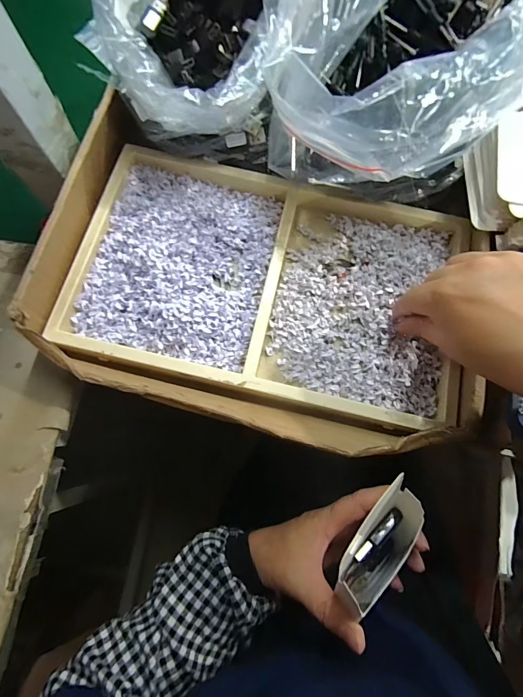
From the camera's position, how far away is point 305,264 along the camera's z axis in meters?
0.306

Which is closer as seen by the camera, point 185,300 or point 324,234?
point 185,300

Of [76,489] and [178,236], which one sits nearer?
[178,236]

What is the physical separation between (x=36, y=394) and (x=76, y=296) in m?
0.088

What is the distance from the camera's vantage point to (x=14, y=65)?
0.214 m

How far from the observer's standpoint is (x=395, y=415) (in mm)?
261

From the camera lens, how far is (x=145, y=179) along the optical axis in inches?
12.52

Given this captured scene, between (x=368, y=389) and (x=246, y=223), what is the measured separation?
182mm

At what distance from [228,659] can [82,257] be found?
1.152 feet

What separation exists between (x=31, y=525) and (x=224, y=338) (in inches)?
8.09

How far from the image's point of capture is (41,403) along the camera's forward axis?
0.924 feet

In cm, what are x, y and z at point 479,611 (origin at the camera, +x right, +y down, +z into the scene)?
(37.3, 45.1, 58.8)

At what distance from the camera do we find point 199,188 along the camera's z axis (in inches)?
12.66

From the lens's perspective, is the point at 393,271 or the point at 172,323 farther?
the point at 393,271

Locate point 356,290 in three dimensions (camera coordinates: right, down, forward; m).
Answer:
(0.083, -0.051, 0.300)

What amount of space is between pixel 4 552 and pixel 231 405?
19.9 centimetres

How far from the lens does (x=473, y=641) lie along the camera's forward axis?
0.383 metres

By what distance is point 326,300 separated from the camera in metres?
0.298

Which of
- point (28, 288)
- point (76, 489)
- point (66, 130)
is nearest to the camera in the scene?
point (28, 288)

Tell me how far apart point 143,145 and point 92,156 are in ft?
0.178

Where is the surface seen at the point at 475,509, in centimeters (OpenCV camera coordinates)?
(39.0, 29.3, 62.5)

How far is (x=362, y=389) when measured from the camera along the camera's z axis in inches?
11.00

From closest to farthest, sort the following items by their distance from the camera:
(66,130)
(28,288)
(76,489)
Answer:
(28,288) → (66,130) → (76,489)
